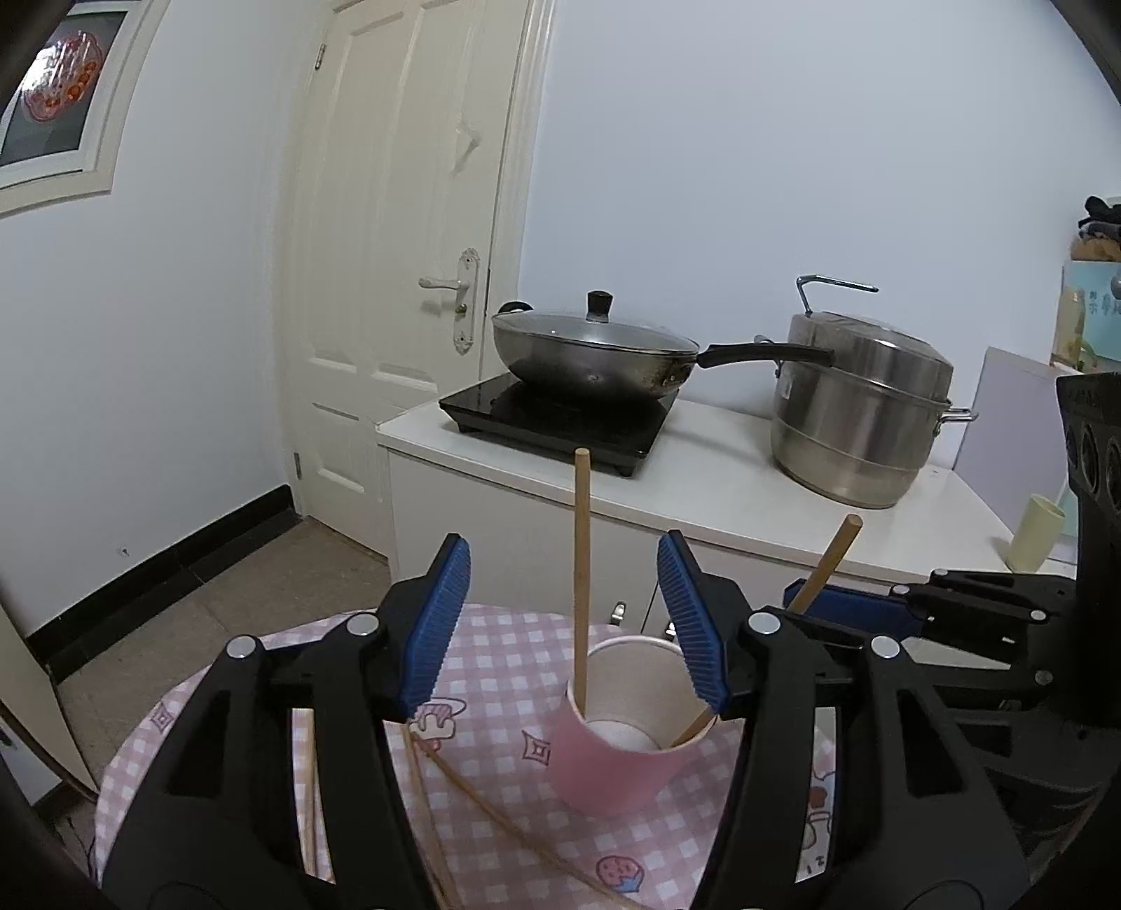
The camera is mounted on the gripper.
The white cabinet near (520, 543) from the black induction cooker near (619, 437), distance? ~177 millimetres
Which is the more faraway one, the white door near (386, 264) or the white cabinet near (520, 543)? the white door
